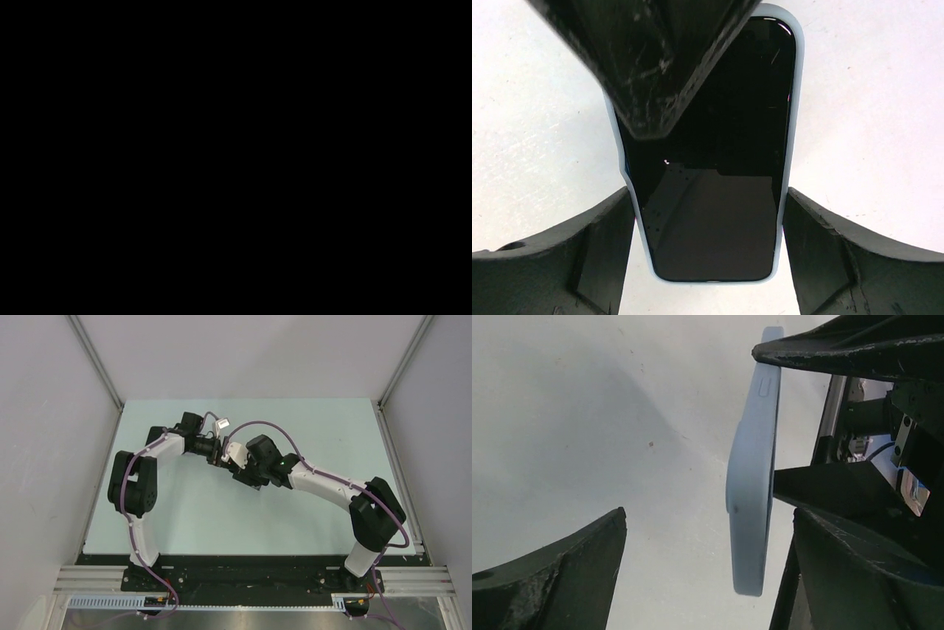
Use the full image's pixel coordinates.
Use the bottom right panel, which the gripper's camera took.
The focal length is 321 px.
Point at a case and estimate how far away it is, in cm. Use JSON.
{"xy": [754, 482], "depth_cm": 10.2}
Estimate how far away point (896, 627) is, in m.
0.067
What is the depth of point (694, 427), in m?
0.293
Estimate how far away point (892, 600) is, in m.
0.068
